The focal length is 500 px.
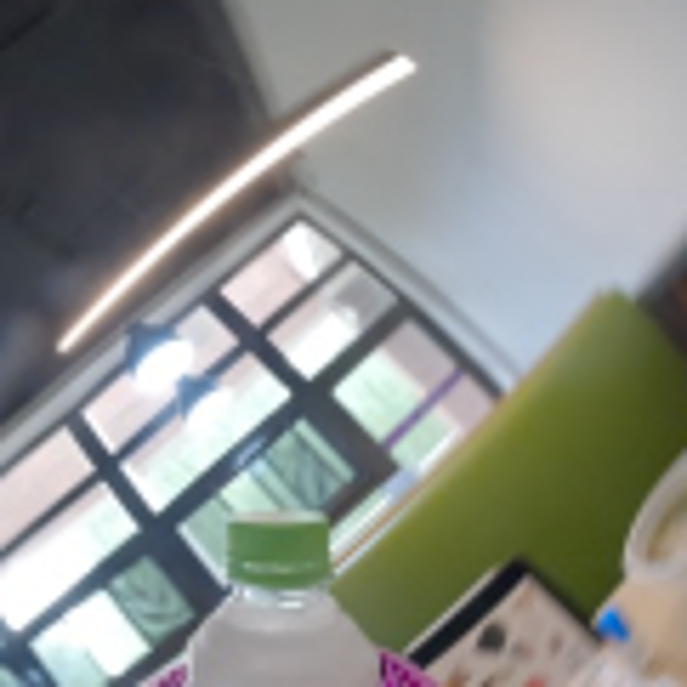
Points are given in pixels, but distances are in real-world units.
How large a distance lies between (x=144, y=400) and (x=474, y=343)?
8.013 ft

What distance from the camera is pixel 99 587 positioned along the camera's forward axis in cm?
267.6

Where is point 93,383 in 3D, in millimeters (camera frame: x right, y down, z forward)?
(-1852, 233, 3385)

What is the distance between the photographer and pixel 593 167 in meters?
1.504

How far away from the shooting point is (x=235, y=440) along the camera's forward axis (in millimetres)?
3292

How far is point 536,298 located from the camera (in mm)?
2505

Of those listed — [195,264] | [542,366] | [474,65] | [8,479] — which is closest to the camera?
[542,366]

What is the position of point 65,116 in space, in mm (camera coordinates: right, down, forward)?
(-1444, -1379, 2248)

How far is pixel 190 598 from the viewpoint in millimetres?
2707

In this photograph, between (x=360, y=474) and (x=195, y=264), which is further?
(x=195, y=264)

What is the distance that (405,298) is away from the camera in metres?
3.933

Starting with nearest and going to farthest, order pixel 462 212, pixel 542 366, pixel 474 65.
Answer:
pixel 542 366
pixel 474 65
pixel 462 212

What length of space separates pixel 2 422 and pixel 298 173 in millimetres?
2977

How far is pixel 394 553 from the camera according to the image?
3.739 feet

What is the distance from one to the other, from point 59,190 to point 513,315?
2745 mm

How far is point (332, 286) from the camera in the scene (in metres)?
3.950

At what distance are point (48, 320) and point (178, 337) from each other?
1.504 meters

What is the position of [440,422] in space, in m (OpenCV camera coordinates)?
(0.686, 0.534, 3.433)

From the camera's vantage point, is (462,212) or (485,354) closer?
(462,212)

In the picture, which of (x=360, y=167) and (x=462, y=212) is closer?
(x=462, y=212)

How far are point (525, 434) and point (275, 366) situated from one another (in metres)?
2.532

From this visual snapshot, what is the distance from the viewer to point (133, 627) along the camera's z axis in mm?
2565

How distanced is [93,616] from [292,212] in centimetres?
348.1
